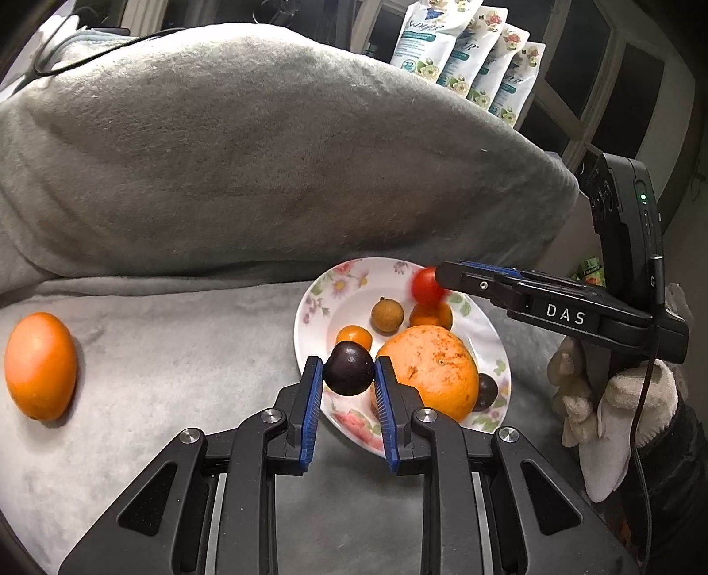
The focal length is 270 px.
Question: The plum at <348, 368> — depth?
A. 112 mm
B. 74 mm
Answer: A

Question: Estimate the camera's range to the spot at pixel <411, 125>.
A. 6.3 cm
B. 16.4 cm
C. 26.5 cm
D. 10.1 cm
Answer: B

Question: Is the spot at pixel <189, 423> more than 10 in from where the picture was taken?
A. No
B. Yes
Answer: A

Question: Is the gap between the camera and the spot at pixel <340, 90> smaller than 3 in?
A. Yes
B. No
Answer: B

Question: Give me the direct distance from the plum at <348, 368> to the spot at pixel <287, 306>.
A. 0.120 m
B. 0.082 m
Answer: A

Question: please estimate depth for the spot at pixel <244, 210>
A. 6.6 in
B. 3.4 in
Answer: A

